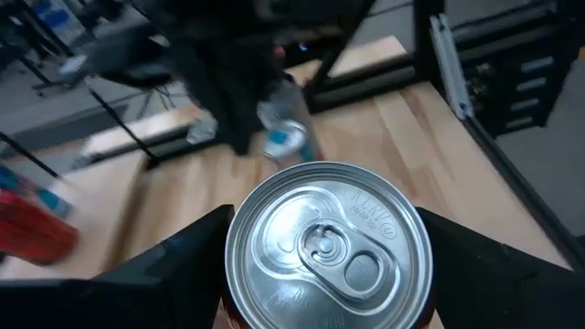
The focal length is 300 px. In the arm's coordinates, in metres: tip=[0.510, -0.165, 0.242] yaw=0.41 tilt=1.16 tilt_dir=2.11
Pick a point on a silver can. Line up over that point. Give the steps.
Silver can: at (330, 256)
Going straight down, the gripper lands at: (322, 218)
Error right in the image: about 0.005 m
Error up in the image: about -0.026 m
Image right, in the arm's axes = (cos(yaw), sin(yaw)) = (cos(0.41), sin(0.41)) = (0.917, 0.399)
Image up, in the arm's axes = (-sin(yaw), cos(yaw)) = (-0.399, 0.917)
Move = error right * image right + error up * image up = 0.005 * (0.917, 0.399) + (-0.026) * (-0.399, 0.917) = (0.015, -0.022) m
Goal = tip + move = (0.510, -0.165) + (0.015, -0.022) = (0.525, -0.187) m
Distance to move = sqrt(0.015^2 + (-0.022)^2) = 0.027 m
Lined up already (within 0.02 m)? 0.027 >= 0.02, so no
